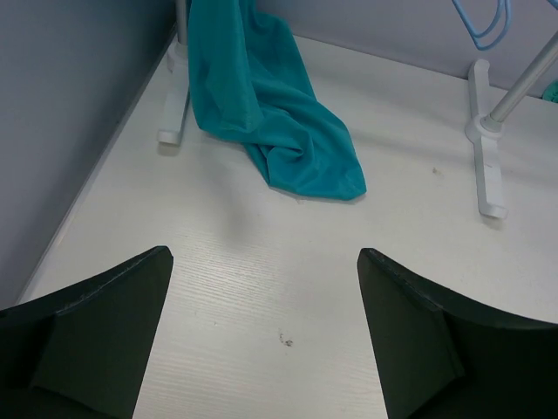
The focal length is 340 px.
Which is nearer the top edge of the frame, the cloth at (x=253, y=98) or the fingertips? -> The cloth at (x=253, y=98).
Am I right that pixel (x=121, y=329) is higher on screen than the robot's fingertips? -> No.
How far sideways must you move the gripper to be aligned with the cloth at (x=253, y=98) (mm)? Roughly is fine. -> 16 mm to the left.
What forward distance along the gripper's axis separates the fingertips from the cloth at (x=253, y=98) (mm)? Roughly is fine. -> 200 mm.
